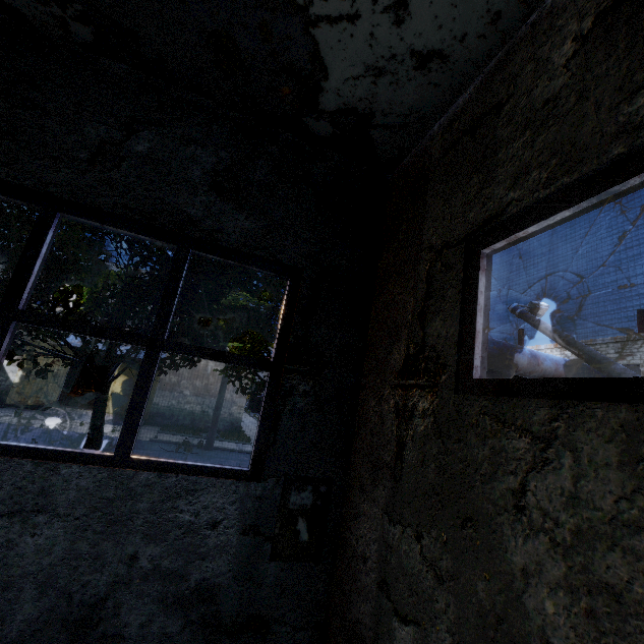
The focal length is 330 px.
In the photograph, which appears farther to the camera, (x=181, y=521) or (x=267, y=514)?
(x=267, y=514)

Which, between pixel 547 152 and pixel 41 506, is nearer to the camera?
pixel 547 152

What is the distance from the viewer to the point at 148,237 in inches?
141

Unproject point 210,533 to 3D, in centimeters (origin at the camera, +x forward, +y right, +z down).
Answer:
(325, -112, 212)

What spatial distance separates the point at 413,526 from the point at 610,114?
3.05m

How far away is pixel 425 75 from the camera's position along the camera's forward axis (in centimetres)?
332

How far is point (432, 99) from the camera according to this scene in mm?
3549

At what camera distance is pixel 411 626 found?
2359 millimetres

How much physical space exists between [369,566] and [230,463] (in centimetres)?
1468

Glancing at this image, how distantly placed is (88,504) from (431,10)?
5.32m

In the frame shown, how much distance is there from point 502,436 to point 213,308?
21.4ft

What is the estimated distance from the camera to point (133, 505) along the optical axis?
3089mm

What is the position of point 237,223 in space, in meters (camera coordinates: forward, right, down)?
(3.90, -1.02, -1.18)

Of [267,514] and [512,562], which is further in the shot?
[267,514]

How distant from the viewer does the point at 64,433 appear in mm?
15933

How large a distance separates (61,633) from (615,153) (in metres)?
5.34

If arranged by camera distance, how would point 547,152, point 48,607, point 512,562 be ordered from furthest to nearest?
1. point 48,607
2. point 547,152
3. point 512,562

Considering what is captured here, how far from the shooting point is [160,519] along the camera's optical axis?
3137 millimetres

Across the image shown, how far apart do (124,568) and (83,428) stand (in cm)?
1908

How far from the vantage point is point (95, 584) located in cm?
290

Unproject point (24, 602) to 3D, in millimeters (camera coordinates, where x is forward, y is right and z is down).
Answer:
(2726, -2497, 2360)

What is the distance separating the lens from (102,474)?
10.0 ft

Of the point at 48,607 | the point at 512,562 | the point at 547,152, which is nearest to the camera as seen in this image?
the point at 512,562
